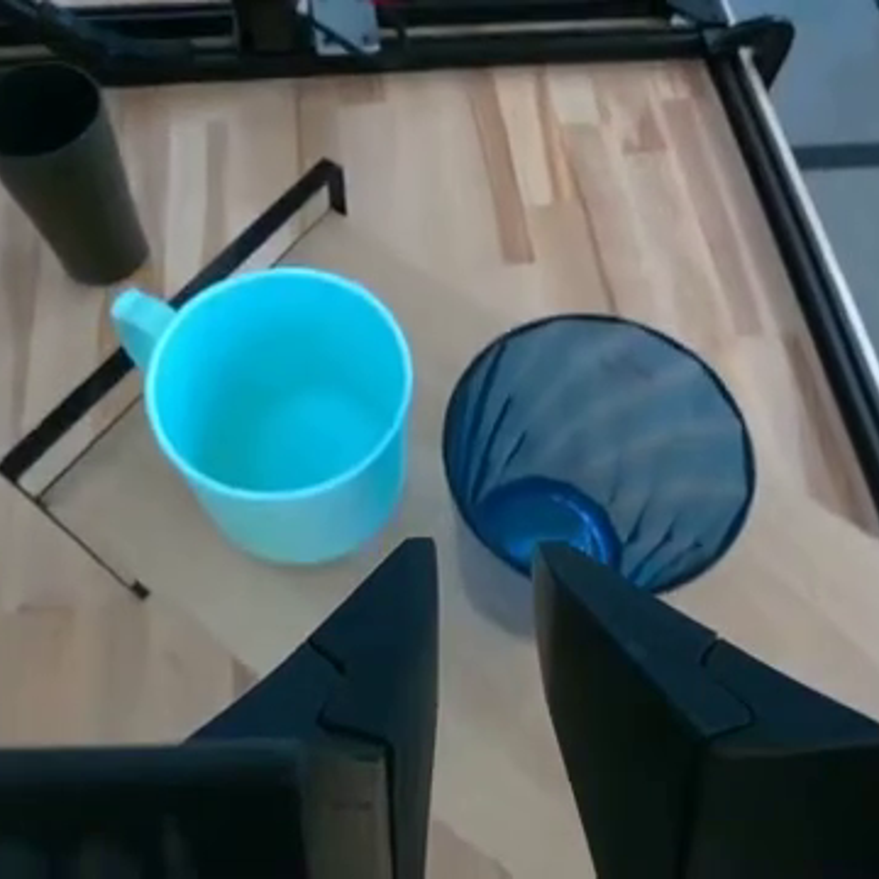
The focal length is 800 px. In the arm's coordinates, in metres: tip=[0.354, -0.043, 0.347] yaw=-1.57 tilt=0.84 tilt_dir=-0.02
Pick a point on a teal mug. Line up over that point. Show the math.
Teal mug: pixel (272, 362)
Where the gripper would land: (431, 781)
Error right in the picture ≈ -0.068 m
Error up in the picture ≈ 0.135 m
Picture right, in the arm's axes = (cos(yaw), sin(yaw)) = (cos(-1.57), sin(-1.57)) = (0.001, -1.000)
Picture up, in the arm's axes = (-sin(yaw), cos(yaw)) = (1.000, 0.001)
Move = error right × picture right + error up × picture up = -0.068 × (0.001, -1.000) + 0.135 × (1.000, 0.001) = (0.135, 0.068) m
Target = tip + move = (0.354, -0.043) + (0.135, 0.068) = (0.489, 0.025) m
Distance to move = √(0.135² + 0.068²) = 0.151 m
Lined up before moving (within 0.02 m)? 0.151 ≥ 0.02, so no
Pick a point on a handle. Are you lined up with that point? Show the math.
Handle: pixel (142, 316)
Where the gripper would land: (431, 781)
Error right in the picture ≈ -0.109 m
Error up in the picture ≈ 0.133 m
Picture right, in the arm's axes = (cos(yaw), sin(yaw)) = (cos(-1.57), sin(-1.57)) = (0.001, -1.000)
Picture up, in the arm's axes = (-sin(yaw), cos(yaw)) = (1.000, 0.001)
Move = error right × picture right + error up × picture up = -0.109 × (0.001, -1.000) + 0.133 × (1.000, 0.001) = (0.133, 0.109) m
Target = tip + move = (0.354, -0.043) + (0.133, 0.109) = (0.487, 0.066) m
Distance to move = √(0.133² + 0.109²) = 0.172 m
Lined up (within 0.02 m)? 0.172 ≥ 0.02, so no
